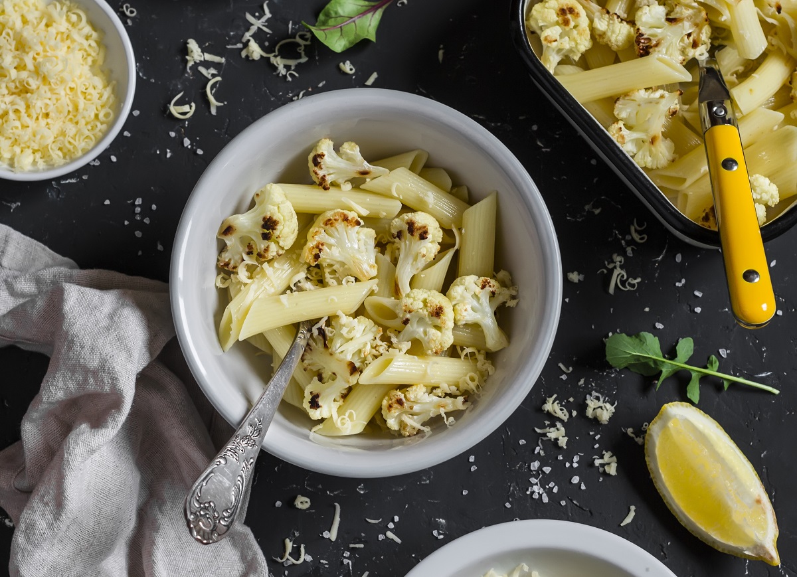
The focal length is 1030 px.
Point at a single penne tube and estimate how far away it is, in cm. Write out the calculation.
Position in the image: (303, 307)
Opposite edges: (243, 323), (375, 285)
Span in the image = √((375 − 243)² + (323 − 285)²) = 137 px
Actual span ≈ 5.3 cm
Distance = focal length × actual span ÷ span in the image = 1030 × 5.3 ÷ 137 = 39.8 cm
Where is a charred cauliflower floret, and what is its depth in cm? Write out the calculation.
Position in the image: (259, 230)
Opposite edges: (219, 266), (288, 202)
Span in the image = √((288 − 219)² + (266 − 202)²) = 94 px
Actual span ≈ 3.7 cm
Distance = focal length × actual span ÷ span in the image = 1030 × 3.7 ÷ 94 = 40.5 cm
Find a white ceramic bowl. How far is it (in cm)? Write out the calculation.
Position in the image: (374, 139)
Opposite edges: (174, 251), (559, 279)
Span in the image = √((559 − 174)² + (279 − 251)²) = 386 px
Actual span ≈ 15.0 cm
Distance = focal length × actual span ÷ span in the image = 1030 × 15.0 ÷ 386 = 40.0 cm
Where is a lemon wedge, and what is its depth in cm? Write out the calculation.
Position in the image: (710, 484)
Opposite edges: (659, 412), (770, 564)
Span in the image = √((770 − 659)² + (564 − 412)²) = 188 px
Actual span ≈ 8.0 cm
Distance = focal length × actual span ÷ span in the image = 1030 × 8.0 ÷ 188 = 43.8 cm
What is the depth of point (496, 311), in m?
0.419
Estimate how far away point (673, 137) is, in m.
0.430
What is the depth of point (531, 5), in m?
0.425
